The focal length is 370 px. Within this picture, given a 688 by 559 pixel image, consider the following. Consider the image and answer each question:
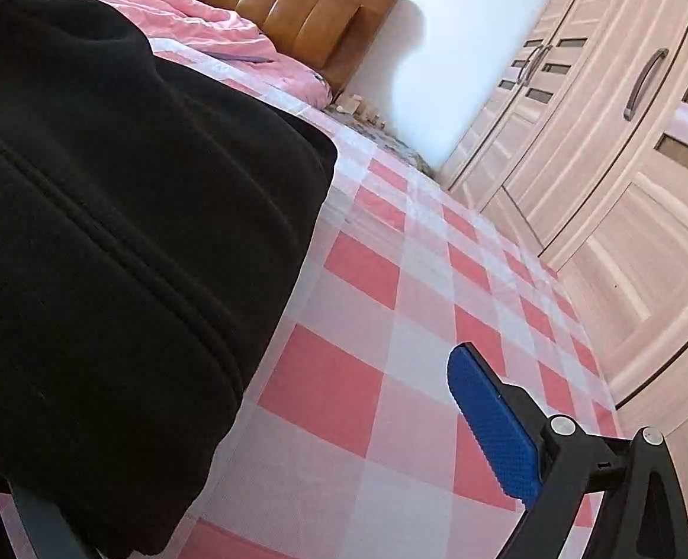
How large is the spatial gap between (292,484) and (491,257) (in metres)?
0.389

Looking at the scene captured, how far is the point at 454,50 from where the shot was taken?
143.9 centimetres

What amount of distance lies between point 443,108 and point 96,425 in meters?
1.851

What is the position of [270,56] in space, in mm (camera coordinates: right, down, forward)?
(-253, -825, 1157)

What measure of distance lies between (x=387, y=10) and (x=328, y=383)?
5.615ft

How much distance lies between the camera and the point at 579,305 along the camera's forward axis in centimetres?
51.9

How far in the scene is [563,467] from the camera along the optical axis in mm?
56

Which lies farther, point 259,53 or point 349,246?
point 259,53

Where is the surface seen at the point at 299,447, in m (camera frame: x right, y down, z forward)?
(-0.018, 0.074, 0.148)

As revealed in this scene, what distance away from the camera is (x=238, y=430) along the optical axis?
0.139 m

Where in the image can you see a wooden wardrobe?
(653, 140)

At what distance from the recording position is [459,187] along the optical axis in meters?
1.346

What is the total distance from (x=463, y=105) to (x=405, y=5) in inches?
22.38

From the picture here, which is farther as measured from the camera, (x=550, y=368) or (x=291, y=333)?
(x=550, y=368)

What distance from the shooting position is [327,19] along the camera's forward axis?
1317 mm

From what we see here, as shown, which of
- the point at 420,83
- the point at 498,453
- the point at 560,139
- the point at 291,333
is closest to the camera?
the point at 498,453

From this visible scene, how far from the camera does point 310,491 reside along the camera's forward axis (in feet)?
0.445

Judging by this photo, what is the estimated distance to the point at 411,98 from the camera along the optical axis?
1.609 meters

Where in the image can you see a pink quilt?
[179,10]
